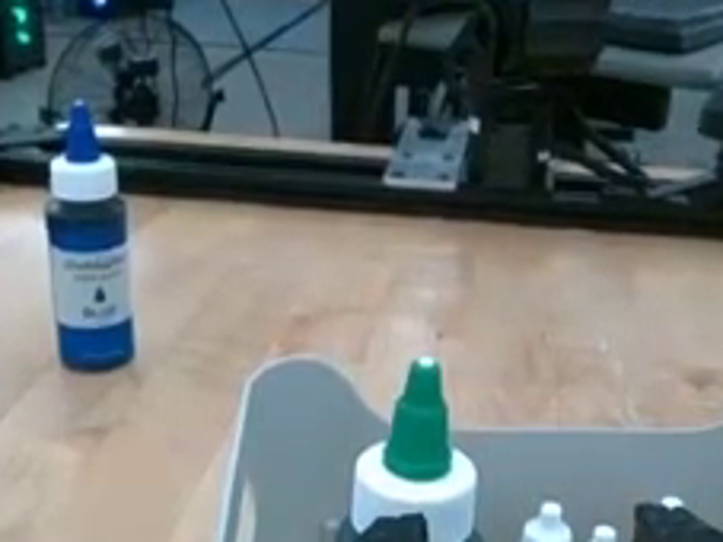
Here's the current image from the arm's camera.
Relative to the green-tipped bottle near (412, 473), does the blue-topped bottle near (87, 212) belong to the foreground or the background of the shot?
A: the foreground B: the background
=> B
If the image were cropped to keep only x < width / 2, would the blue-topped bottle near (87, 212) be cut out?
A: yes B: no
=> B
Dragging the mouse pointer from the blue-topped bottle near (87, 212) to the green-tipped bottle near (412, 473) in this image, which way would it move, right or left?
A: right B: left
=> A
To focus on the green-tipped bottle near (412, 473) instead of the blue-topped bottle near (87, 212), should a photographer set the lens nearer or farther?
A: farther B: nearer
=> B
